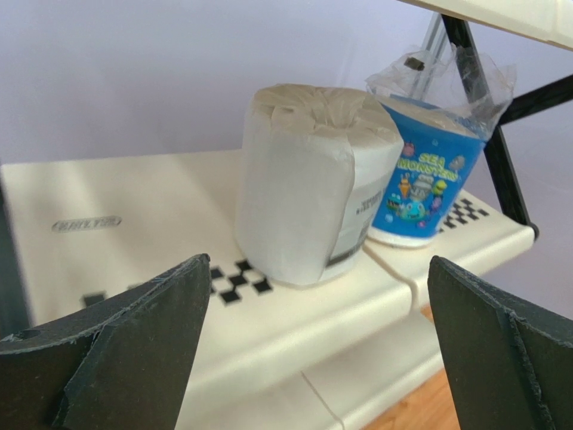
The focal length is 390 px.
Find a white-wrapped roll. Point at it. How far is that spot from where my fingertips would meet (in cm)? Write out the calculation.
Where the fingertips would meet: at (318, 268), depth ~ 14.9 cm
White-wrapped roll: at (310, 187), depth ~ 22.4 cm
Forward = object depth - fingertip depth = 22.4 - 14.9 = 7.5 cm
Right of the fingertips ~ -0.5 cm
Down from the fingertips ~ -3.7 cm
Distance = sqrt(forward**2 + right**2 + down**2) = sqrt(7.5**2 + (-0.5)**2 + (-3.7)**2) = 8.4 cm
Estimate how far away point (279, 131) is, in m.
0.218
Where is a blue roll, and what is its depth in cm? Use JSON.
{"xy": [421, 183], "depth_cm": 31.1}
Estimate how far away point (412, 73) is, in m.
0.308
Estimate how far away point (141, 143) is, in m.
0.484
